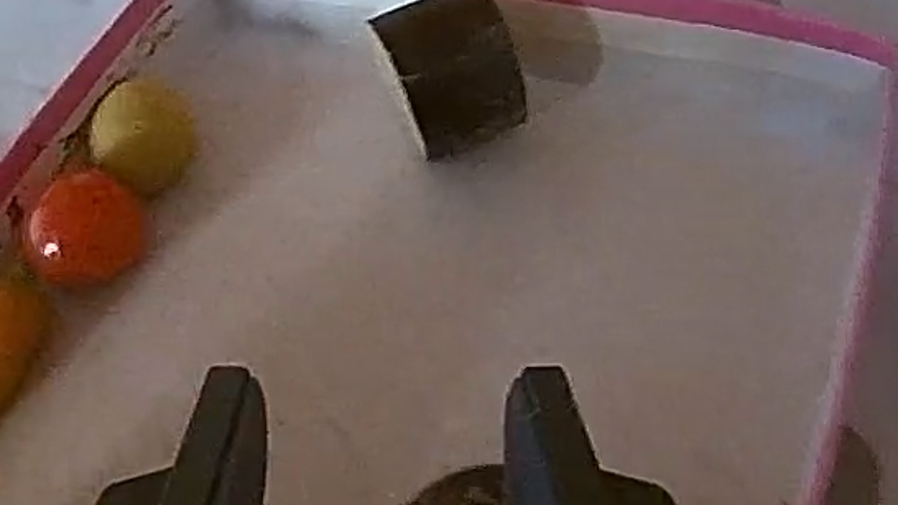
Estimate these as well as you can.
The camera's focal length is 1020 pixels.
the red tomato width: 0.03 metres
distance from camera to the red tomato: 0.22 metres
